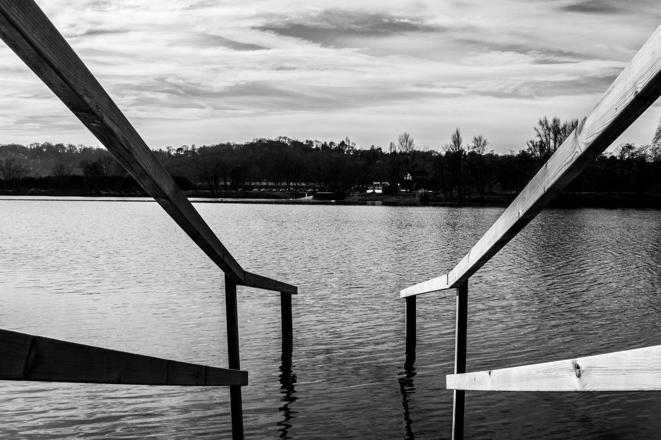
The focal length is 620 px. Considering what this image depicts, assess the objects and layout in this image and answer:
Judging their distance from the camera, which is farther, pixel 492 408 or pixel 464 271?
pixel 492 408

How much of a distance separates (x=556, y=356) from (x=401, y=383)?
3.49 meters

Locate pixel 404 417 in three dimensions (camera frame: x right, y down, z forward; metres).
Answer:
(0.96, 2.58, 8.12)

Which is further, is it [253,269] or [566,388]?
[253,269]

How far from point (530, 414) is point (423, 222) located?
56.7 m

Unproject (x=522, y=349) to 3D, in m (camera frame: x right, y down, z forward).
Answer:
(3.67, 2.48, 11.84)

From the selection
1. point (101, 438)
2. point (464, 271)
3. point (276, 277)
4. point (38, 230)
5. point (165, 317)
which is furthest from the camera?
point (38, 230)

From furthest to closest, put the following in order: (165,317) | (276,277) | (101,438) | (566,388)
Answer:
(276,277), (165,317), (101,438), (566,388)

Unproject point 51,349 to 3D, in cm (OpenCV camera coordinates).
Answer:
(-96, 45, 216)

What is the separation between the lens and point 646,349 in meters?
2.00

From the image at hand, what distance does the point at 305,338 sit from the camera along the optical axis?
42.4 ft

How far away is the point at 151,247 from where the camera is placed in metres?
35.4

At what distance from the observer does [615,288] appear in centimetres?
2004

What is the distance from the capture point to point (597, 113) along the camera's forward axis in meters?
2.63

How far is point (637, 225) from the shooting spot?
5649 cm

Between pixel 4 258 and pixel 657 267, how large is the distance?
94.6 ft

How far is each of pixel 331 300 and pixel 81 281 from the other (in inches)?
377

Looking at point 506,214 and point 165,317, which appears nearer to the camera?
point 506,214

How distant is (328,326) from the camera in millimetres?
14076

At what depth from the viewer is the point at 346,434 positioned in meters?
7.44

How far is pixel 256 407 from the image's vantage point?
336 inches

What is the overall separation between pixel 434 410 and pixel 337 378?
6.58ft

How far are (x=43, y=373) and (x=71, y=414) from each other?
22.5ft
